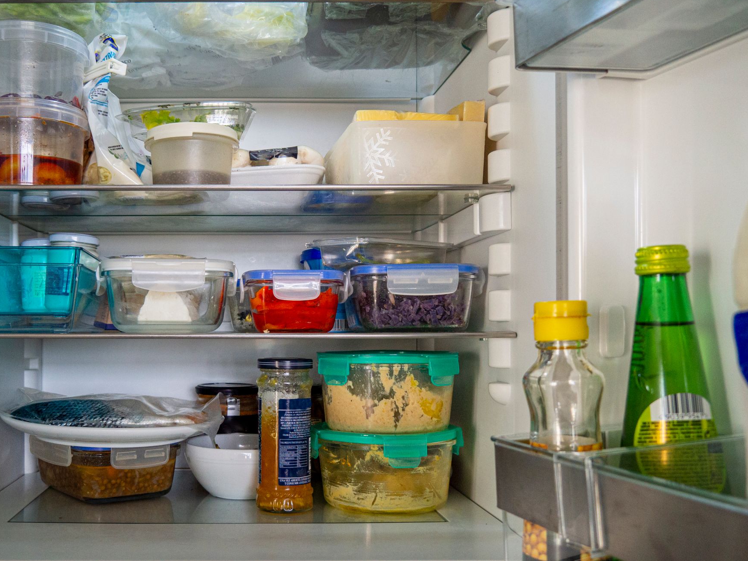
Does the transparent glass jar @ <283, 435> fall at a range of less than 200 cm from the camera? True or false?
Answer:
True
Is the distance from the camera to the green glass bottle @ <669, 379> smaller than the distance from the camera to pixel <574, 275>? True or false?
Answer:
True
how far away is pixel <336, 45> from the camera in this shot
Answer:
~105.2 cm
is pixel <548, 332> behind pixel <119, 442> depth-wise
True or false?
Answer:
False
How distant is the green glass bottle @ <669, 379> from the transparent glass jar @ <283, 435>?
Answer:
~42.2 cm
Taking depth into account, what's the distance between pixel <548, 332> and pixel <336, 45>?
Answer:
~51.3 cm
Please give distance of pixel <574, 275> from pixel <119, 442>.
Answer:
~49.3 cm
